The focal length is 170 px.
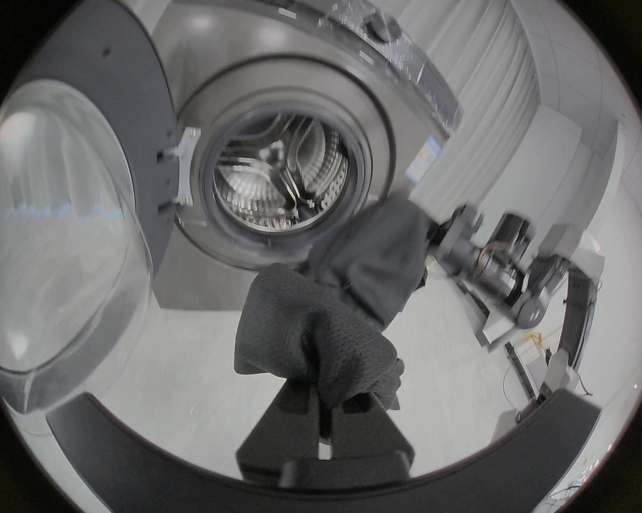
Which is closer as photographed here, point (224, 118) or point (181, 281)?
point (224, 118)

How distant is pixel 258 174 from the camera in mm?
542

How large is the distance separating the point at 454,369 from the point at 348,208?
1.226 metres

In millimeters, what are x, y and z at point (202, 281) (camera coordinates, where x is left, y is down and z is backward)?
(306, 68, -396)

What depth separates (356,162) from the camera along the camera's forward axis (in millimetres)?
311

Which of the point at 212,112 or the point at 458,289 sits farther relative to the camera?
the point at 458,289

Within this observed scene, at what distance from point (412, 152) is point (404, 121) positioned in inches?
3.13

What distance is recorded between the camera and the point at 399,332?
85.2 centimetres

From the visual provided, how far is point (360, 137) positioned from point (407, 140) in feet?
0.362

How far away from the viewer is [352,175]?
34.9 centimetres

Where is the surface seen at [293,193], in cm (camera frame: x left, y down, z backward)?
(10.3, -23.7, -63.8)

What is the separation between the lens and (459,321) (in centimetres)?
129.2

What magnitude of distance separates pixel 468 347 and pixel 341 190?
1.639 m

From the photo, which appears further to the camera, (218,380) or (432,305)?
(432,305)

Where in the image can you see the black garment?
[313, 334]

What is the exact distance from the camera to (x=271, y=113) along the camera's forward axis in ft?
0.679

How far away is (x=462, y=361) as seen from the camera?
0.892m

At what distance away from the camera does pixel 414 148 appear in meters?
0.316
